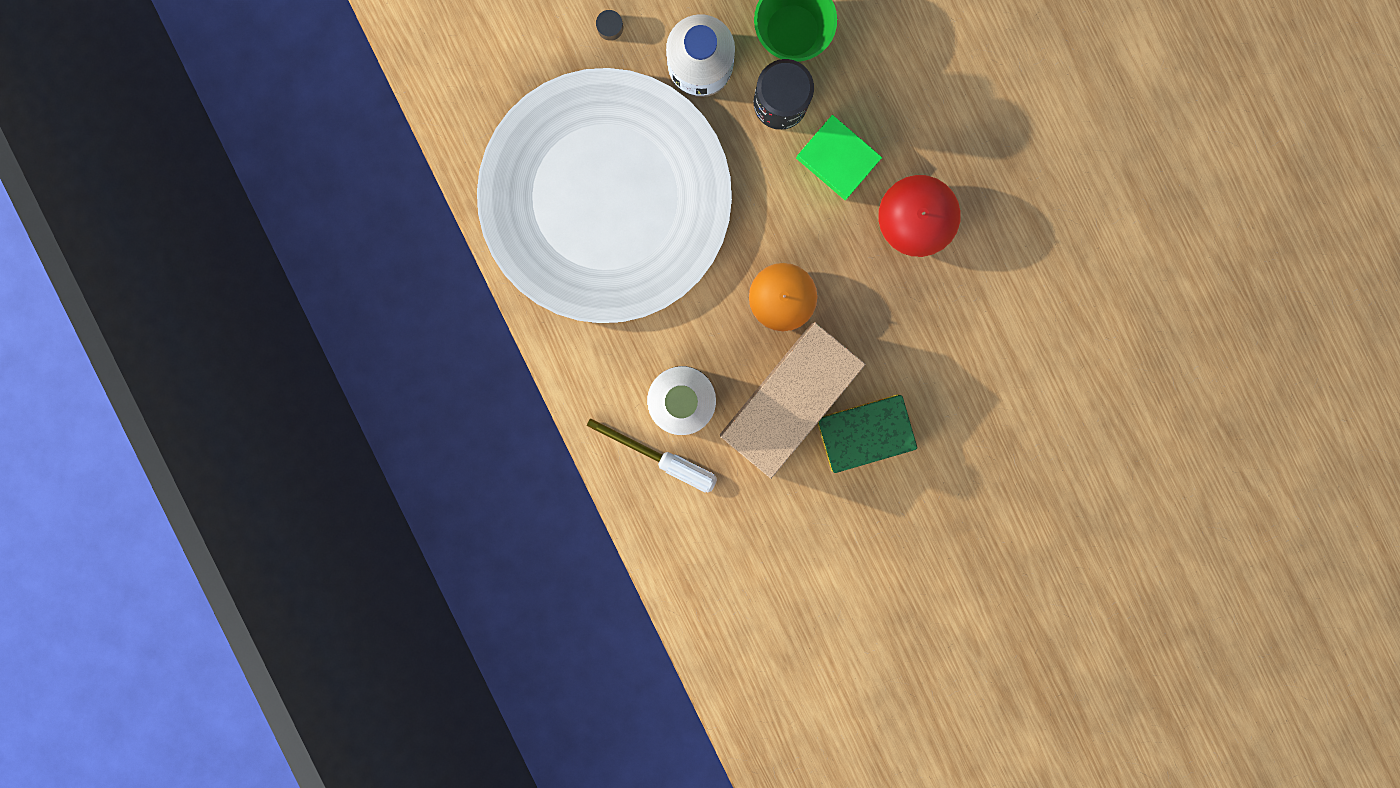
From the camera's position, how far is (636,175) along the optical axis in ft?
7.412

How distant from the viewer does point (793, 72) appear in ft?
6.981

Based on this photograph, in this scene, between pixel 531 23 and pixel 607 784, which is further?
pixel 607 784

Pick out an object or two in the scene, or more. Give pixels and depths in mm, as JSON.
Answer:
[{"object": "bottle", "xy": [681, 400], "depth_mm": 2096}, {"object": "screwdriver", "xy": [665, 460], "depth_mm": 2249}]

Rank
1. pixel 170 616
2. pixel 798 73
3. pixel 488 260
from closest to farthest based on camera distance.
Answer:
pixel 798 73 → pixel 488 260 → pixel 170 616

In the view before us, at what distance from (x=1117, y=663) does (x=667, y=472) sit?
0.480 m

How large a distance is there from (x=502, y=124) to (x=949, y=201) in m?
0.437

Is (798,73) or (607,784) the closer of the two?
(798,73)

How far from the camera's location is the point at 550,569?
317.7 cm

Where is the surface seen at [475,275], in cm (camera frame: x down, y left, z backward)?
(-16.2, 30.8, -317.0)

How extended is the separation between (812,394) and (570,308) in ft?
0.833

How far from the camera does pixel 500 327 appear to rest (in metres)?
3.171

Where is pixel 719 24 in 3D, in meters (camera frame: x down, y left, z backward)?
(-0.342, -0.018, -2.138)

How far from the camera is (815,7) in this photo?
223.3 cm

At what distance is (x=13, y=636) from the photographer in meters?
3.178

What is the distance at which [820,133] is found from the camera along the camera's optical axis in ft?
7.306

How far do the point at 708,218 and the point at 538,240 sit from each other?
168 millimetres

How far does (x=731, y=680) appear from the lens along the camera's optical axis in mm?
2272
